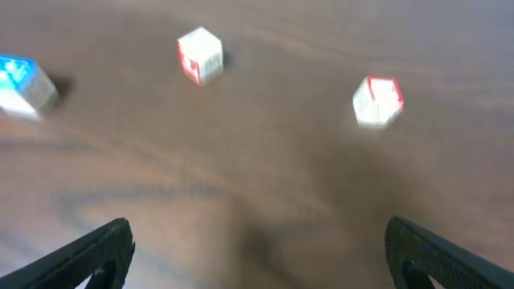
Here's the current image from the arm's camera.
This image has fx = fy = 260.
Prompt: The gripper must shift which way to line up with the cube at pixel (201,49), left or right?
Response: left

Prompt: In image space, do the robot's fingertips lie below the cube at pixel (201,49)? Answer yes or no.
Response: yes

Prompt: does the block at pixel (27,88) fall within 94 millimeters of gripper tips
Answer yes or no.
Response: no

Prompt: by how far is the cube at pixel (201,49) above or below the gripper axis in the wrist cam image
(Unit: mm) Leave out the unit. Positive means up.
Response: +51

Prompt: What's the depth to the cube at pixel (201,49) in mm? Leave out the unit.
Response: 235

